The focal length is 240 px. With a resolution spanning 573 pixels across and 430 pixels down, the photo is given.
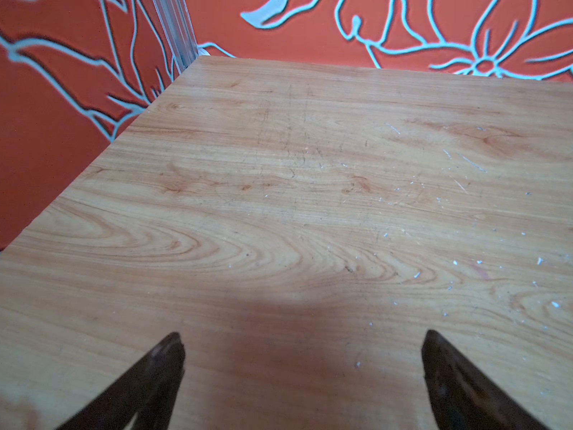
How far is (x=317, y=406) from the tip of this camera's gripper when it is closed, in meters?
0.070

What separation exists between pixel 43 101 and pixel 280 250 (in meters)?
0.295

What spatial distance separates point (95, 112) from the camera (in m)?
0.318

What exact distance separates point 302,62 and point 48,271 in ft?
1.389

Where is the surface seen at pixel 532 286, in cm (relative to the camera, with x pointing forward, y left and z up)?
(16.6, -17.8, -4.8)

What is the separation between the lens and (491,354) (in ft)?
0.477

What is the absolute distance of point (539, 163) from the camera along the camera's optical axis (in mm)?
234

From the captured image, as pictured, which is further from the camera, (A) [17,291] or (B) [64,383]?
(A) [17,291]

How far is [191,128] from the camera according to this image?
0.301 metres

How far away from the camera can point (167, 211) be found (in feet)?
0.745

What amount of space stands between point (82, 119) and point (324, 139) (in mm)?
296

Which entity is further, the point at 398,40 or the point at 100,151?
the point at 398,40

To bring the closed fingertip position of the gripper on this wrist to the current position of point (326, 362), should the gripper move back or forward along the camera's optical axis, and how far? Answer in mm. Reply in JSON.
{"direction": "forward", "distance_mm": 55}

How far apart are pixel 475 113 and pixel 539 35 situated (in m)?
0.175

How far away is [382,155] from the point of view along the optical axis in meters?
0.255

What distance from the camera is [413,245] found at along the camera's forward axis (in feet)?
0.627

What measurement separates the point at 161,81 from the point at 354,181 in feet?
1.247

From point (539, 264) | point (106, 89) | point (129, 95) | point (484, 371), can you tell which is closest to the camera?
point (484, 371)

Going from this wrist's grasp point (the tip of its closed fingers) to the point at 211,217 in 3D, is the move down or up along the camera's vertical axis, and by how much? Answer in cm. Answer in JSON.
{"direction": "up", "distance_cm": 4.6}

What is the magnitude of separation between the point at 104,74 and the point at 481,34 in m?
0.532

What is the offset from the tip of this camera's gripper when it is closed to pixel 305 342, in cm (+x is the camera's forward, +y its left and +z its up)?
(6.2, -0.9, -2.8)

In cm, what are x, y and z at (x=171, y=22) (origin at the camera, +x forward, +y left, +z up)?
(39.9, 19.0, 29.9)

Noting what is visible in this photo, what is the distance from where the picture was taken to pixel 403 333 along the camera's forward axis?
0.513 feet

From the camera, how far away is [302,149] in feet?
0.876

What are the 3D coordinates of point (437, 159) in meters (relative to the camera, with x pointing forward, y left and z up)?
(0.246, -0.160, 0.055)

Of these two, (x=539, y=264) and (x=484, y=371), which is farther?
(x=539, y=264)

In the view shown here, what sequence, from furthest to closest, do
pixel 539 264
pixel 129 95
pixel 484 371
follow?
1. pixel 129 95
2. pixel 539 264
3. pixel 484 371
